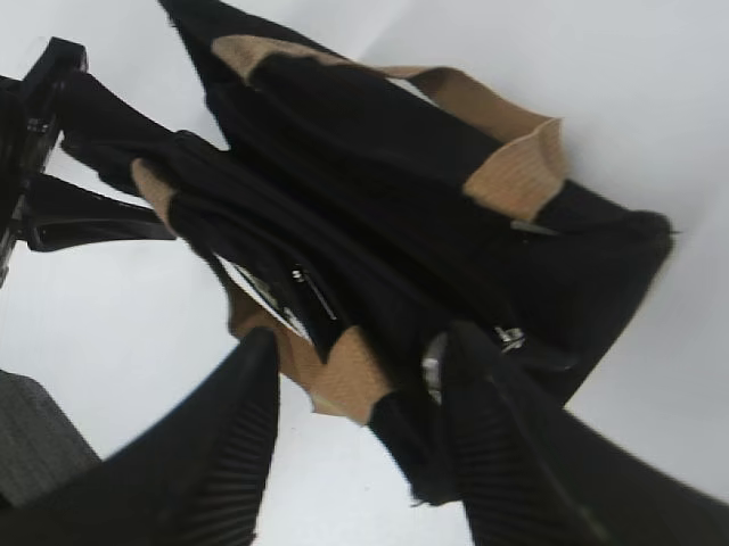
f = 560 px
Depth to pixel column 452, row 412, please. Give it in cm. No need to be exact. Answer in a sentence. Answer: Pixel column 452, row 412 sits 11 centimetres from the camera.
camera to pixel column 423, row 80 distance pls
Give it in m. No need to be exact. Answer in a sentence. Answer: From the lens, pixel column 423, row 80 is about 0.31 metres away.
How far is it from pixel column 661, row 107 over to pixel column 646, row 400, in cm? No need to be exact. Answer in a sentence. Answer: Pixel column 661, row 107 and pixel column 646, row 400 sit about 17 centimetres from each other.
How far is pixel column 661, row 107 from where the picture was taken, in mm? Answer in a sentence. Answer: Seen from the camera, pixel column 661, row 107 lies at a depth of 338 millimetres.
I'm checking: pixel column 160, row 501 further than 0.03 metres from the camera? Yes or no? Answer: Yes.
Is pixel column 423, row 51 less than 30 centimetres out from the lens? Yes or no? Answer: No.
